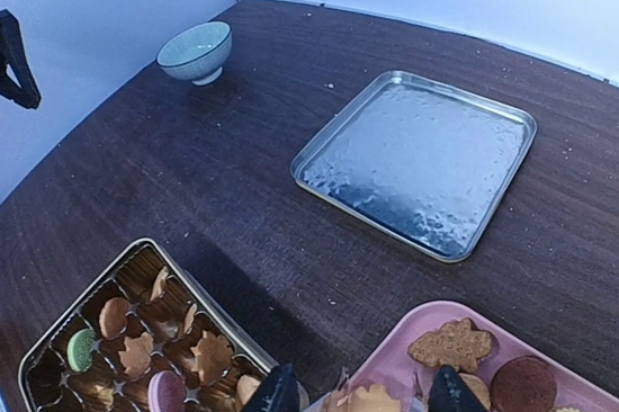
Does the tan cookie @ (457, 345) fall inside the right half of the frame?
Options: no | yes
yes

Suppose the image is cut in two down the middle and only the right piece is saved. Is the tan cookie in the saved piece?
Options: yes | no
yes

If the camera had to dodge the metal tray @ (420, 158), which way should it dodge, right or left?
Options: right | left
left

